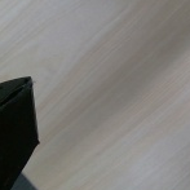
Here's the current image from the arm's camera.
Give me the depth of the point at (140, 23).
1. 51.1 cm
2. 23.3 cm

2

Give me the direct distance from the point at (140, 23) to the point at (128, 98).
1. 6.5 cm
2. 3.5 cm

1

What distance is the point at (128, 98) from the camera at?
1. 12.7 cm
2. 24.5 cm
3. 6.6 cm
4. 47.2 cm

2

Tell me how far into the scene the point at (83, 21) sits, measured from the camera.
1. 24.5 cm
2. 50.7 cm

1

Tell me how far it is between the point at (151, 131) and the point at (47, 2).
1. 5.6 cm
2. 23.3 cm
3. 9.0 cm
4. 14.5 cm

4

What's the as-the-crow-flies distance from the point at (83, 21) to the point at (142, 64)?
1. 13.6 cm
2. 3.0 cm
3. 6.3 cm

3

What distance is the point at (47, 2) from the camera at?
1. 128.6 cm
2. 74.6 cm
3. 25.1 cm
4. 43.2 cm

3

